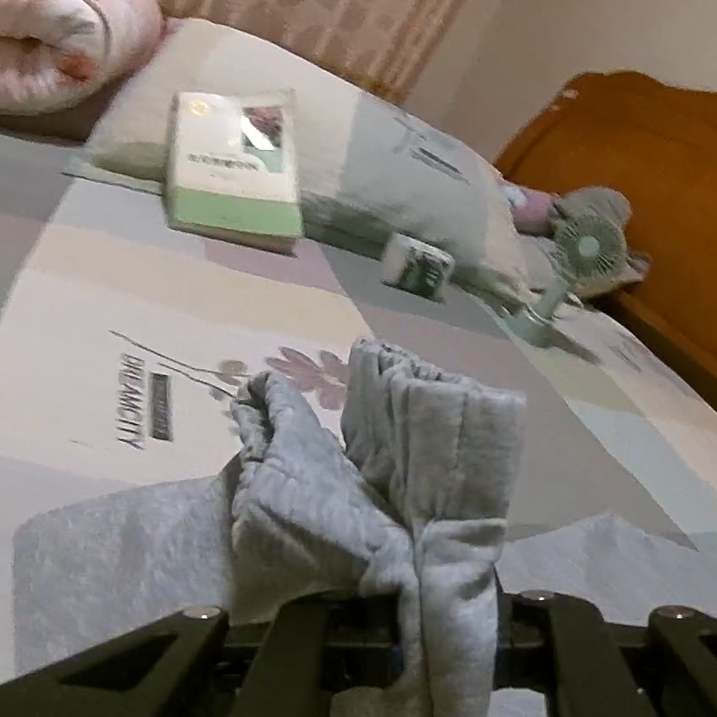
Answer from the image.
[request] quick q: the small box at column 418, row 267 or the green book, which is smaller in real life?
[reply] small box
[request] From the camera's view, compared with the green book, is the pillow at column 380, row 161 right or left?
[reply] right
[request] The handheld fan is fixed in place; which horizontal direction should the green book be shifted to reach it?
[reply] right
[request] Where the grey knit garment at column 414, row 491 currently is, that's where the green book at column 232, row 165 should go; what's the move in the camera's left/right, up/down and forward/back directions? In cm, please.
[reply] right: 25.7, down: 33.0, back: 61.1
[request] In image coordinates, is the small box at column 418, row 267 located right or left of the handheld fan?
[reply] left
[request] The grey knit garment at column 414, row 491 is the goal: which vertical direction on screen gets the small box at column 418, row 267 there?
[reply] down
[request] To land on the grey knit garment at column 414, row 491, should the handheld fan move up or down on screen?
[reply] down
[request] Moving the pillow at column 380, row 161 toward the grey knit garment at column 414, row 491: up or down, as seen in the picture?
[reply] down
